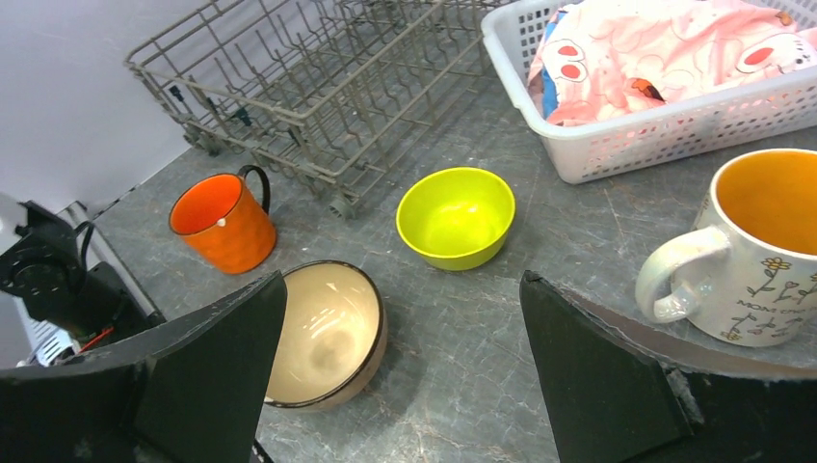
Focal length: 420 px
Relative to the patterned mug @ x=739, y=265, the lime-green bowl @ x=458, y=204 in camera depth is farther.
The patterned mug @ x=739, y=265, as compared with the lime-green bowl @ x=458, y=204, is found further to the right in the image.
toward the orange mug @ x=220, y=221, the camera-relative depth direction for the patterned mug @ x=739, y=265: farther
The horizontal direction the orange mug @ x=220, y=221 must move in the image to reach the patterned mug @ x=739, y=265 is right.
